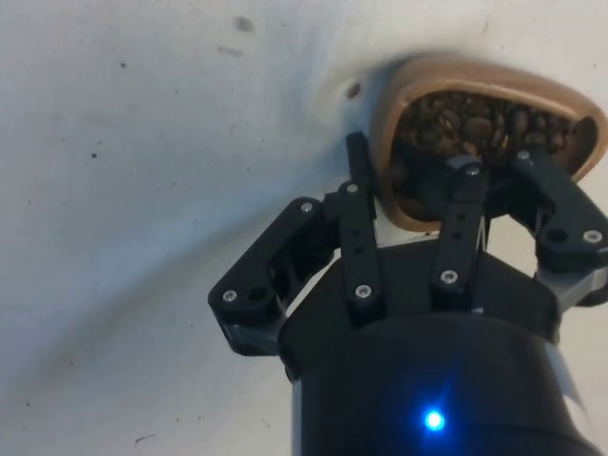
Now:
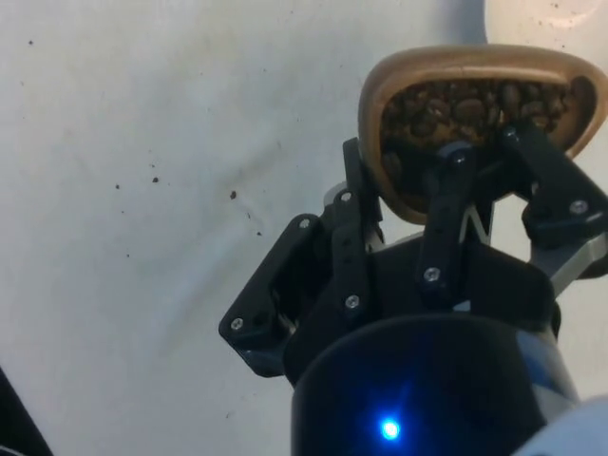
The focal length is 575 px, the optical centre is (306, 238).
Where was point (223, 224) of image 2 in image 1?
[300, 149]
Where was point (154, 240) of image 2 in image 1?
[155, 141]
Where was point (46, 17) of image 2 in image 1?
out of view
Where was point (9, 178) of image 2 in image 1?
out of view
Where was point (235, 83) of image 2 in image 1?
out of view
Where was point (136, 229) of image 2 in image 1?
[129, 109]
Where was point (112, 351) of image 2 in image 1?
out of view
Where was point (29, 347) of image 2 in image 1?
out of view
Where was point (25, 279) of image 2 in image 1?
out of view
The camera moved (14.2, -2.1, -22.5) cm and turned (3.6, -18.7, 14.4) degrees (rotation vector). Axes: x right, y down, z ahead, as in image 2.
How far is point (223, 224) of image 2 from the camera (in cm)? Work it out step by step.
Match in image 1: (300, 149)
Lens distortion: small
With the camera's turn undone = (300, 149) rotated by (-3.6, 18.7, -14.4) degrees = (472, 163)
Parallax in x = 472 - 223 = 249 px
Pixels from centre = 472 - 306 = 166 px
Depth = (focal length * move right - pixels from centre * move ahead) / parallax = (575 * 14.2 - 166 * (-22.5)) / 249 = (8165 - (-3735)) / 249 = 11900 / 249 = 47.8 cm
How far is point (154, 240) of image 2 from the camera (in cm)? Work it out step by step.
Match in image 1: (155, 141)
Lens distortion: small
With the camera's turn undone = (155, 141) rotated by (-3.6, 18.7, -14.4) degrees = (331, 196)
Parallax in x = 331 - 154 = 177 px
Pixels from centre = 331 - 306 = 25 px
Depth = (focal length * move right - pixels from centre * move ahead) / parallax = (575 * 14.2 - 25 * (-22.5)) / 177 = (8165 - (-562.5)) / 177 = 8727.5 / 177 = 49.3 cm
